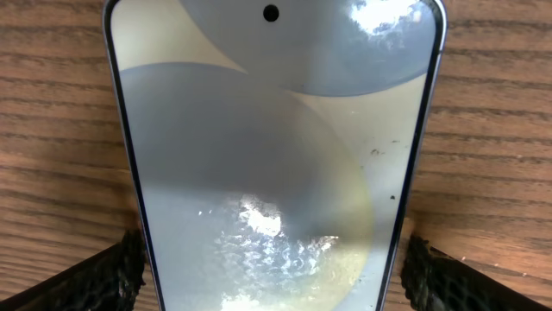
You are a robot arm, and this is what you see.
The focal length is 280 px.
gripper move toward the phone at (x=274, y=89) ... 0.0 inches to the right; 2.2 inches up; 0.2 inches forward.
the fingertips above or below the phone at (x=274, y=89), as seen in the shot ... Below.
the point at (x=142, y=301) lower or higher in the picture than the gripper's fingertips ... Lower.
